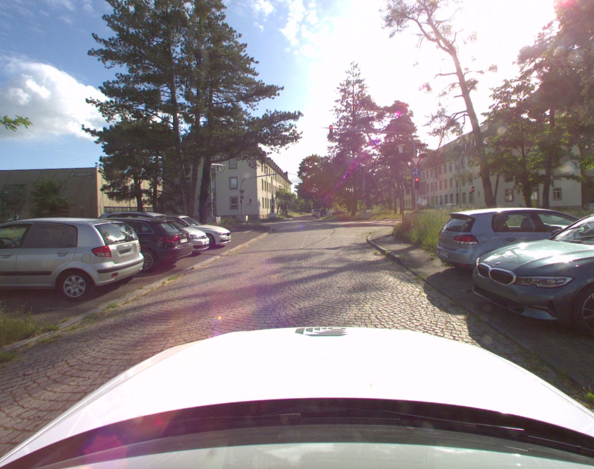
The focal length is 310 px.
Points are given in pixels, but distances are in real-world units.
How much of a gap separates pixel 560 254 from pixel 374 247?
871 cm

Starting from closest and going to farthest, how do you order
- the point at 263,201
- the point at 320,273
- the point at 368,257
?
the point at 320,273
the point at 368,257
the point at 263,201

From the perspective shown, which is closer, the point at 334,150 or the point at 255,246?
the point at 255,246

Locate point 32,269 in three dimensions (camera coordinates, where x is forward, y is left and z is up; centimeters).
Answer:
(610, 480, -60)

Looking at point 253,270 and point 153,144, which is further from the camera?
point 153,144

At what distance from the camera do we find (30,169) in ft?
190

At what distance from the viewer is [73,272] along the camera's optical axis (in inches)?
240

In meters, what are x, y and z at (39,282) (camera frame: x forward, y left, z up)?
(6.22, 4.75, -0.85)

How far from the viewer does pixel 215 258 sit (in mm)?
11288

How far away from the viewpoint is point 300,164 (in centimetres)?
6544

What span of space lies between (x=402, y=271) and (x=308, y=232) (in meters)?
14.2

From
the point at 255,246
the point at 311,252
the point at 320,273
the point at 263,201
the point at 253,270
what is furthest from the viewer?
the point at 263,201

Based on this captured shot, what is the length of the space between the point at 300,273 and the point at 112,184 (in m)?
53.0

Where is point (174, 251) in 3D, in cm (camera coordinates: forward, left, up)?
(891, 332, -43)

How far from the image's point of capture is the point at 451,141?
82.1 feet

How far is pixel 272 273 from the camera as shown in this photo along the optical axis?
25.3 ft

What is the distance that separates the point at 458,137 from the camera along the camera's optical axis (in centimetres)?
2449

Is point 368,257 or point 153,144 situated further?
point 153,144

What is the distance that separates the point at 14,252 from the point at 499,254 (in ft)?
27.3

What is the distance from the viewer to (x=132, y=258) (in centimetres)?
700

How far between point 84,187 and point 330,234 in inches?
2172

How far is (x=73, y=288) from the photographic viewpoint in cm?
611

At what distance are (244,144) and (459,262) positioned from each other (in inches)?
826
